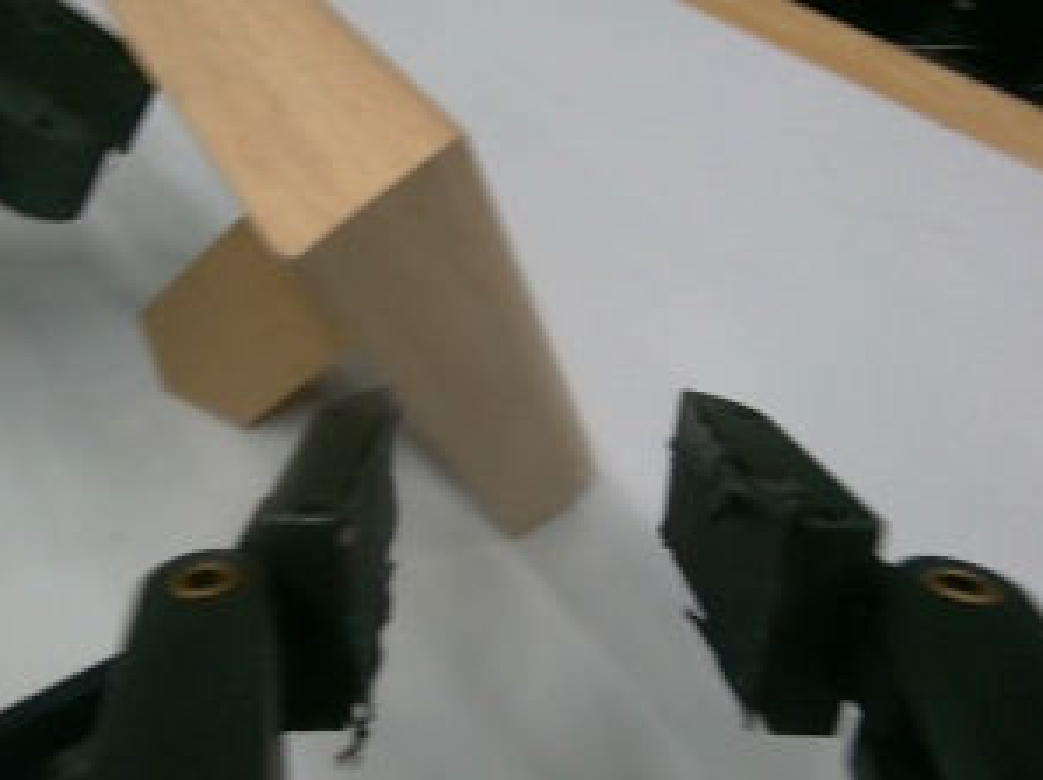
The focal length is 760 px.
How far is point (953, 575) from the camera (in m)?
0.069
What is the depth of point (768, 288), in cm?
25.8
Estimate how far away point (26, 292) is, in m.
0.244
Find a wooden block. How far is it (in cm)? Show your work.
Location: (341, 155)
Edges: (303, 278), (473, 161)
Size in pixels = sqrt((473 - 303)^2 + (278 - 161)^2) = 206 px
True size ≈ 2.6 cm
Depth = focal length * true size / size in pixels = 760 * 2.6 / 206 = 9.6 cm
